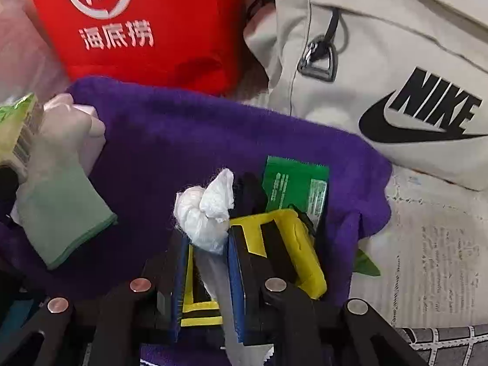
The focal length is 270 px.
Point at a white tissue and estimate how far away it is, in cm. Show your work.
Position in the image: (201, 211)
Edges: (175, 201), (228, 212)
Apparent span = sqrt((228 - 175)^2 + (212 - 201)^2) = 54 px
Actual span ≈ 2.4 cm
Depth = focal length * actual span / apparent span = 270 * 2.4 / 54 = 12.0 cm
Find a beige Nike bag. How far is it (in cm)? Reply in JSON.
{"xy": [368, 50], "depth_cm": 17.1}
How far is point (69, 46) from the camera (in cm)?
27.7
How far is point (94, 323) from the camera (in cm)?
6.5
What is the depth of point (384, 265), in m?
0.167
